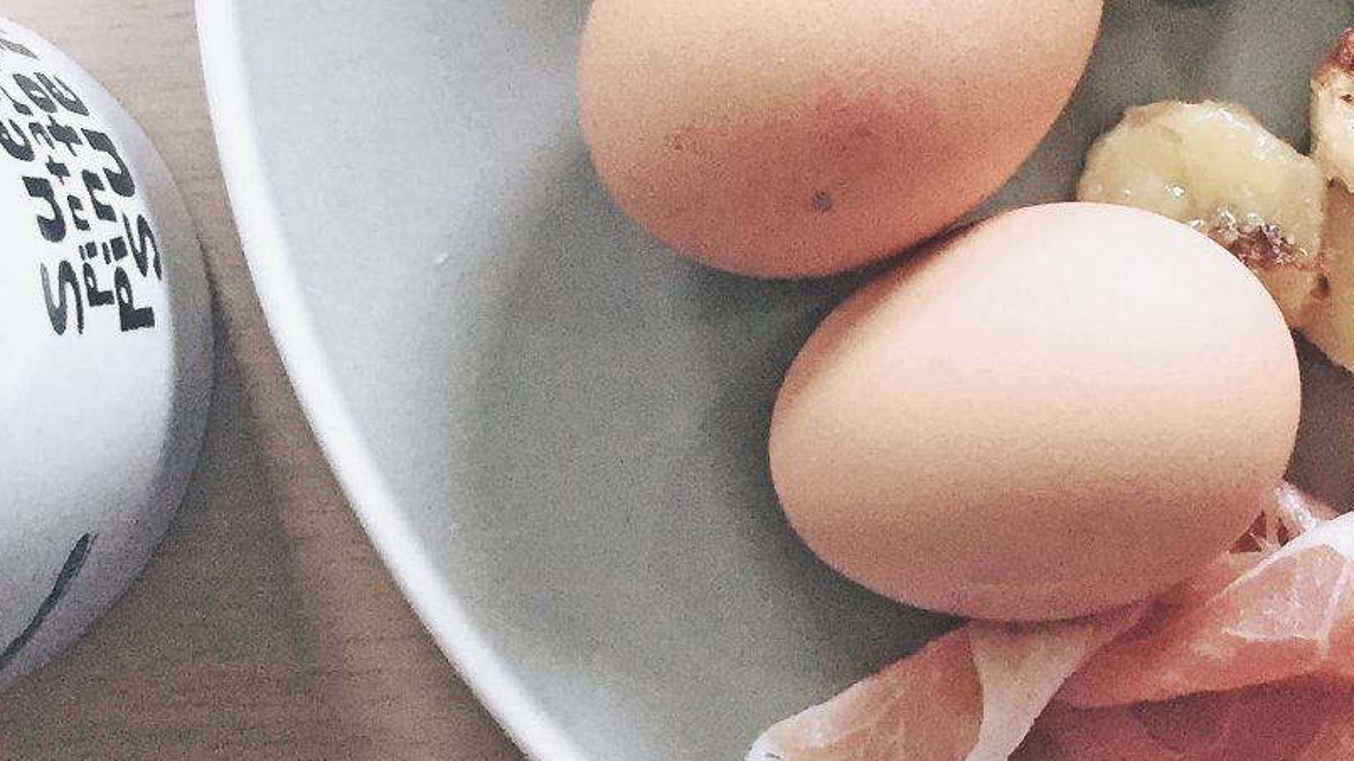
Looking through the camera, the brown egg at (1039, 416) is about 246 mm away.
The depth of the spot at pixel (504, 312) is 274 mm.
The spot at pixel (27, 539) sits 245 mm from the camera.
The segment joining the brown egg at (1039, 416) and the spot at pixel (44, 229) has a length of 99 mm.
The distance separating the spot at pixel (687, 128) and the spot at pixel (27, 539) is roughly 76 mm.
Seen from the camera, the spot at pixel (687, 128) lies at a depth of 246 mm.
